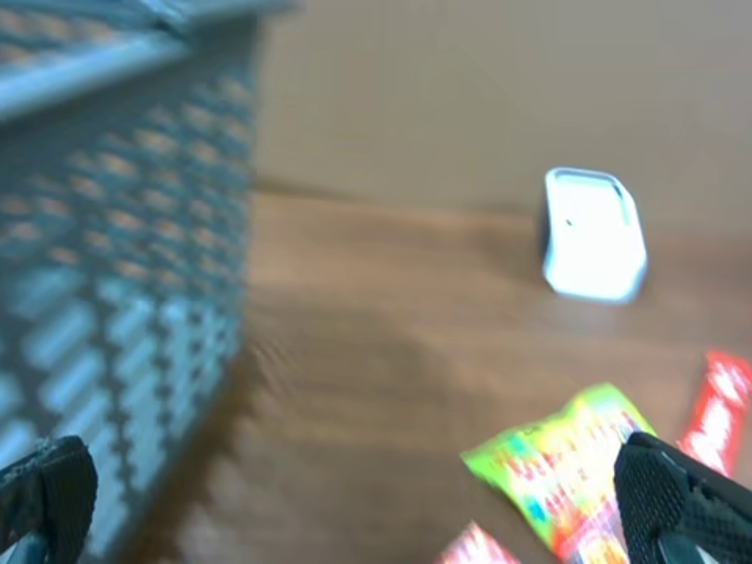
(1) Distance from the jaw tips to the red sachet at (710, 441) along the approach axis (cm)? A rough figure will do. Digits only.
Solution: 23
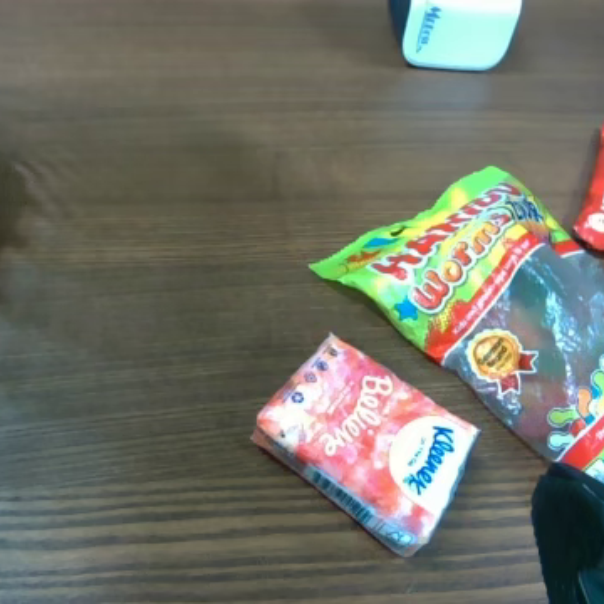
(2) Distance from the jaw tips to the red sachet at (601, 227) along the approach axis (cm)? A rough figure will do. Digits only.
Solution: 24
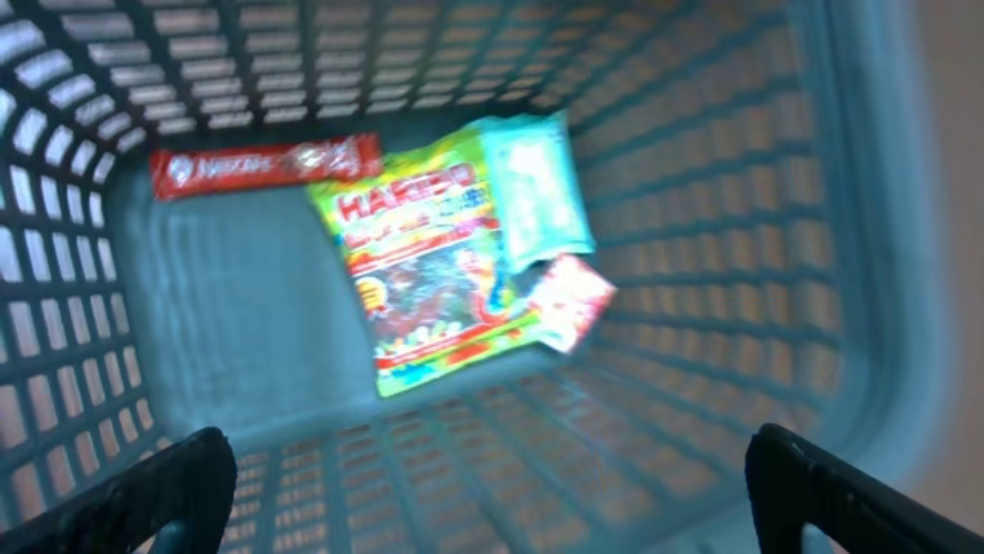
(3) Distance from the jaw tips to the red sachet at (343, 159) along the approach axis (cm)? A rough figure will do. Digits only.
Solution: 30
